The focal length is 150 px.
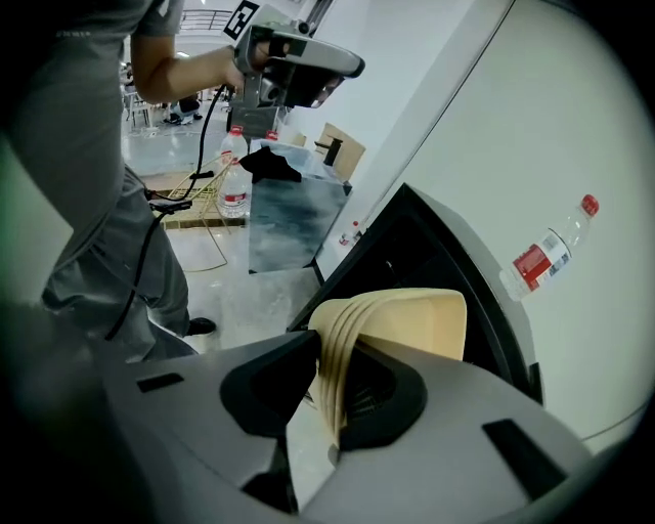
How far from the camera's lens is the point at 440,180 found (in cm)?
59.7

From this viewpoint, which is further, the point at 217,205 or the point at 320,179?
the point at 217,205

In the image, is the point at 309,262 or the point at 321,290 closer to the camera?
the point at 321,290

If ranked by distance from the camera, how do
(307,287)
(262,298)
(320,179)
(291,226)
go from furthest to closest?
(307,287)
(262,298)
(291,226)
(320,179)

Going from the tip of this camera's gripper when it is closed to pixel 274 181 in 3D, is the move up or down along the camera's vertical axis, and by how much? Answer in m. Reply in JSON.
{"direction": "up", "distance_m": 0.377}

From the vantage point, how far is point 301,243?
1003mm

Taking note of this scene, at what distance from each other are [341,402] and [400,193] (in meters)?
0.269

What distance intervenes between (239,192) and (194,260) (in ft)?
1.991

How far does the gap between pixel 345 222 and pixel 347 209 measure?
110 millimetres

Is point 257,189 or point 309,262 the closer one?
point 257,189

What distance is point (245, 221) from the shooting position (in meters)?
1.248

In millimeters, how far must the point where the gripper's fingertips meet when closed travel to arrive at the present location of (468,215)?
778

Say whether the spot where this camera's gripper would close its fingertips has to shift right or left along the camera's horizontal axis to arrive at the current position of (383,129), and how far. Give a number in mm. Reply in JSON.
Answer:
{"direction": "right", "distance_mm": 263}

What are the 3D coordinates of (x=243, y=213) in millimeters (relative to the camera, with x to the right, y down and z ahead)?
(-723, -396, 1179)

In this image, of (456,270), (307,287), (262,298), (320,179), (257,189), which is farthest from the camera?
(307,287)

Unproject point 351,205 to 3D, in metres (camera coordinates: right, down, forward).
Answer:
(0.132, -0.323, 0.871)

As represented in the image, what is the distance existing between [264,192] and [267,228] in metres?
0.223

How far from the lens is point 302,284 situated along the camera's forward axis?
1.194 m

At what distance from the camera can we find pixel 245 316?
0.889 meters

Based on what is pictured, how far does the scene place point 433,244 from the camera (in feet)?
0.639

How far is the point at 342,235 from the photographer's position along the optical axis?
40.54 inches

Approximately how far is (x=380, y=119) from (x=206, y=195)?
1.451m

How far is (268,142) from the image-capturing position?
0.757 meters

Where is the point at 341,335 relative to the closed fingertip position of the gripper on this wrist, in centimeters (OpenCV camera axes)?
(1.5, -0.5, -1.2)

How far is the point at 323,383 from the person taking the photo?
9.7cm

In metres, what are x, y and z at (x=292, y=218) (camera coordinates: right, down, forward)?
(-0.195, -0.222, 0.795)

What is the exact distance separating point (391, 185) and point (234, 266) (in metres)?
1.193
